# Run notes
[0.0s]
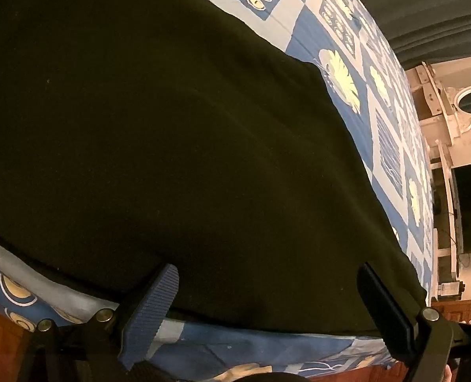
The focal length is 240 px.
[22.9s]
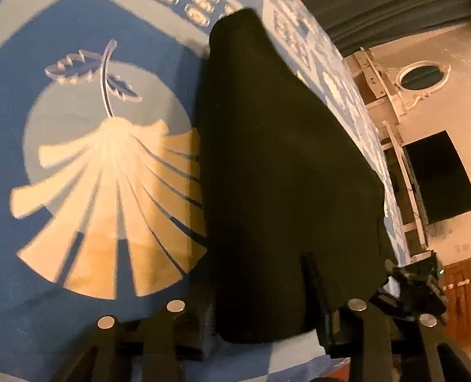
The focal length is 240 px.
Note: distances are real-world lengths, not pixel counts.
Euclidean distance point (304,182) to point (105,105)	135 mm
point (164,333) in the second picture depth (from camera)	67 mm
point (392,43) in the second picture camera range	2417 mm
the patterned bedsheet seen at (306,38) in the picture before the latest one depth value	303 mm
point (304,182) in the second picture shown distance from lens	157 mm
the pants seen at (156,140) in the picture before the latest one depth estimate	118 mm
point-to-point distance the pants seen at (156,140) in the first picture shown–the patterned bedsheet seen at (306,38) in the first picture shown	312 mm
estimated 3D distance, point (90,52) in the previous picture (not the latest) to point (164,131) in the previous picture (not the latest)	67 mm
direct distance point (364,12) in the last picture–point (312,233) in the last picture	3394 mm
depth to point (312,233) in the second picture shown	146 mm
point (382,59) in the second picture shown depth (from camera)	2638 mm
